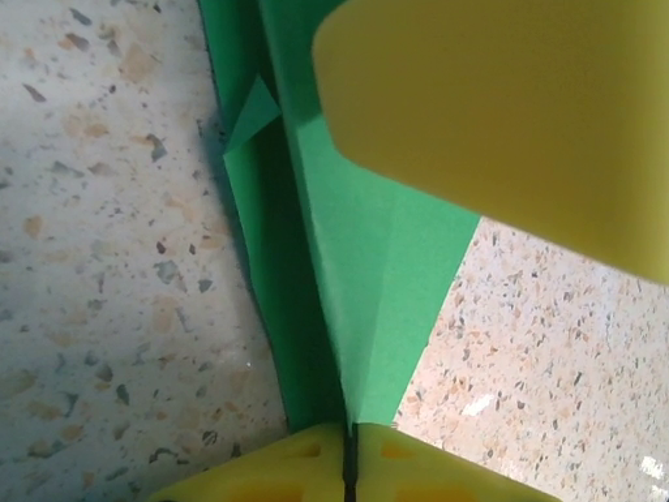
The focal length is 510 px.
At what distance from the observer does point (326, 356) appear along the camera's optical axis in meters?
0.089

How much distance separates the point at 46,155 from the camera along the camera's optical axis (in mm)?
64

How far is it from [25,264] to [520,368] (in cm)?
12.0

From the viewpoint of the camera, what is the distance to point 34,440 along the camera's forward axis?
0.064 meters

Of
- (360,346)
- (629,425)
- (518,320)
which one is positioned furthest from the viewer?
(629,425)

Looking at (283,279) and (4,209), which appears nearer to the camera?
(4,209)

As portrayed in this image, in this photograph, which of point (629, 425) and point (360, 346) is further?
point (629, 425)

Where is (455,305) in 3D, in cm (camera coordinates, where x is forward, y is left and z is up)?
(11.8, -2.8, -1.3)

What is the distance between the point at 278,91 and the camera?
0.075m

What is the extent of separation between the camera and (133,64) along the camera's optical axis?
0.232ft

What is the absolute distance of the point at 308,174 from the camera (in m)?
0.077

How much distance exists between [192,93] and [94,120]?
0.049 ft

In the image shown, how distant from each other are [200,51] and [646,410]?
8.34 inches

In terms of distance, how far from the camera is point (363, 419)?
3.77 inches

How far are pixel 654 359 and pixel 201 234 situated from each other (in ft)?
0.657

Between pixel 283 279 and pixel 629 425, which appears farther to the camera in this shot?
pixel 629 425

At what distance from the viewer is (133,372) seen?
7.2 centimetres

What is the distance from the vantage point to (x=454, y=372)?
0.389ft

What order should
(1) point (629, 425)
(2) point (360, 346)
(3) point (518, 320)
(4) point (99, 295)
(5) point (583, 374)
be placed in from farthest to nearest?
(1) point (629, 425), (5) point (583, 374), (3) point (518, 320), (2) point (360, 346), (4) point (99, 295)

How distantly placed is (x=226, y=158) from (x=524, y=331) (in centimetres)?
9.9

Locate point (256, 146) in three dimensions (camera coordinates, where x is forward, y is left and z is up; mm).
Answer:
(77, 12, 16)

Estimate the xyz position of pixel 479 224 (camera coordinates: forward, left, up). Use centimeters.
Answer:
(12.2, -3.5, 0.6)
